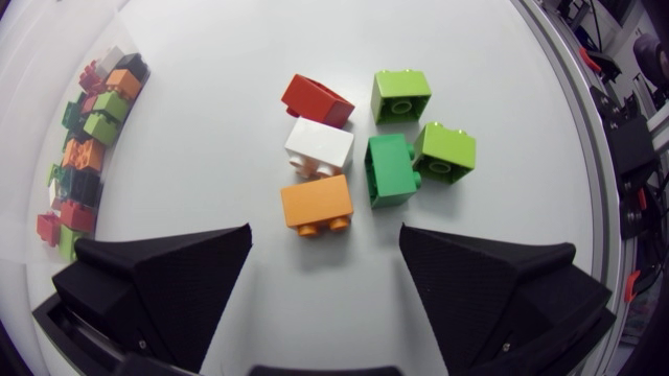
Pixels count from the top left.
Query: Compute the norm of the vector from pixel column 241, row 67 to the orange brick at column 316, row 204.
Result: That's roughly 14.6 cm.
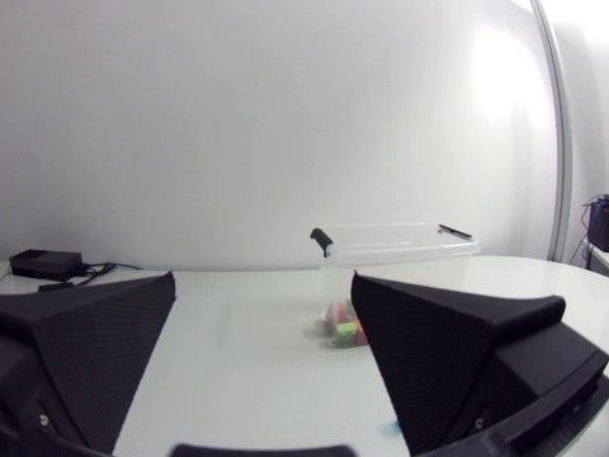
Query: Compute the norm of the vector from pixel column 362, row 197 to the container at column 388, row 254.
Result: That's roughly 45.2 cm.
